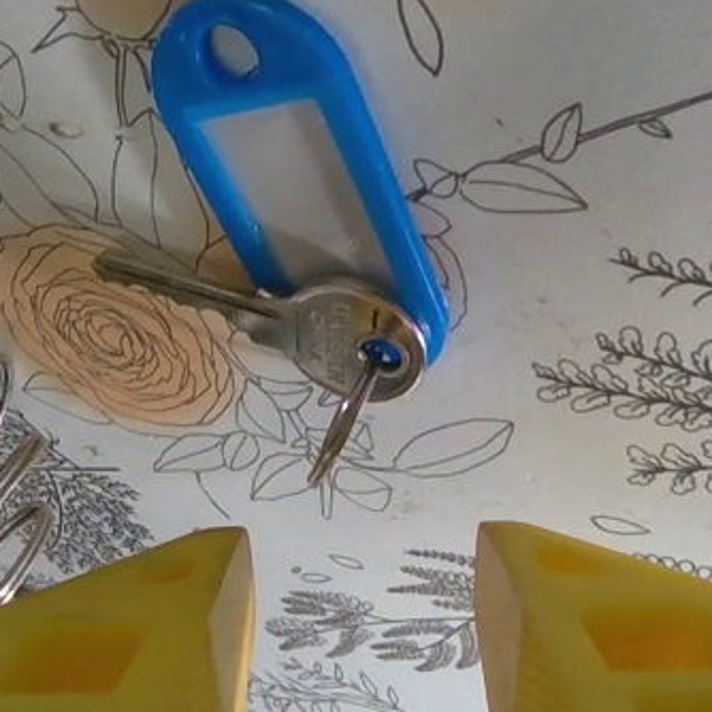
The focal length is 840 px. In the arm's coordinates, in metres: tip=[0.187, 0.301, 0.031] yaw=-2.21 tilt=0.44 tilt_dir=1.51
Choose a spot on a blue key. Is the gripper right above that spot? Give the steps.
Blue key: at (297, 186)
Going straight down, the gripper lands at: (421, 432)
Gap right in the image ≈ -0.015 m
Gap up in the image ≈ 0.036 m
Image right, in the arm's axes = (cos(yaw), sin(yaw)) = (cos(-2.21), sin(-2.21)) = (-0.597, -0.803)
Image up, in the arm's axes = (-sin(yaw), cos(yaw)) = (0.803, -0.597)
Move = gap right * image right + gap up * image up = -0.015 * (-0.597, -0.803) + 0.036 * (0.803, -0.597) = (0.038, -0.009) m
New position = tip + move = (0.187, 0.301) + (0.038, -0.009) = (0.225, 0.292) m
Length of the move = sqrt(0.038^2 + (-0.009)^2) = 0.039 m
Lined up (within 0.02 m)? 0.039 >= 0.02, so no
